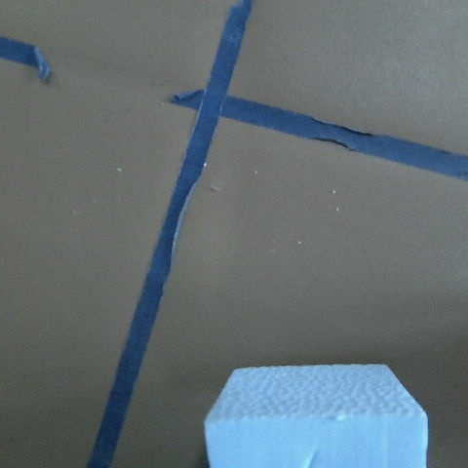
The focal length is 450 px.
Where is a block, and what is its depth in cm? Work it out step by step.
Location: (338, 414)
Edges: (208, 416), (425, 416)
Size in the image = 425 − 208 = 217 px
True size ≈ 6.3 cm
Distance = focal length × true size / size in the image = 450 × 6.3 / 217 = 13.1 cm
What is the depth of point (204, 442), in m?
0.19
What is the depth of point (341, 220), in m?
0.19
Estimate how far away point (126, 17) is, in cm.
20.8
